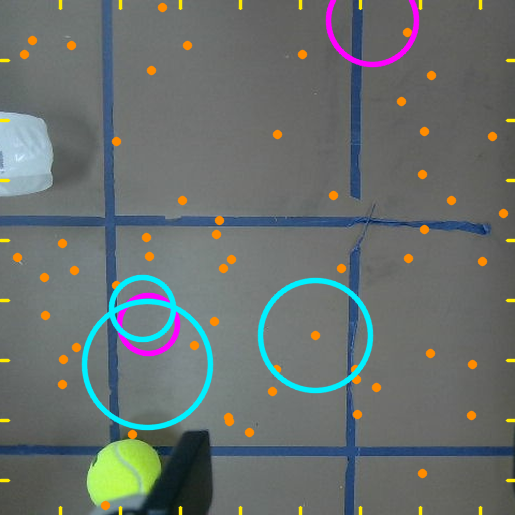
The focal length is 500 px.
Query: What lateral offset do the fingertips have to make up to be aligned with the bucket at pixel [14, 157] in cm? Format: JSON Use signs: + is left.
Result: {"left_cm": 27.5}
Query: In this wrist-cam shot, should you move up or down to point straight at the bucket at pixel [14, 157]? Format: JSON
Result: {"estimate": "up"}
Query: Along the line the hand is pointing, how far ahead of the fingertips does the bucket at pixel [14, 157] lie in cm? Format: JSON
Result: {"estimate_cm": 27.2}
